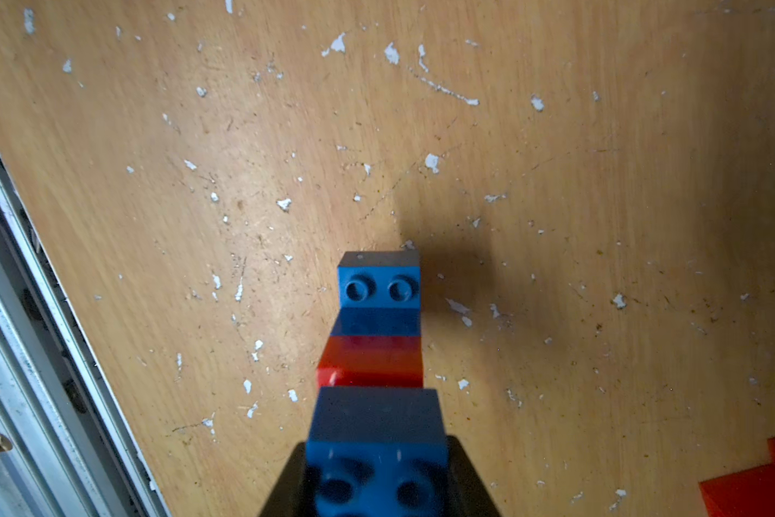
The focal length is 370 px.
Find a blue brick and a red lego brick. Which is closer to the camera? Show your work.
Blue brick: at (377, 448), depth ≈ 7.7 cm
Red lego brick: at (359, 359), depth ≈ 11.0 cm
Depths: 7.7 < 11.0
Closer: blue brick
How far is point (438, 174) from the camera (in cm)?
17.9
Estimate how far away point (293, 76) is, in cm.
17.4
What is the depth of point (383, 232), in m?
0.191
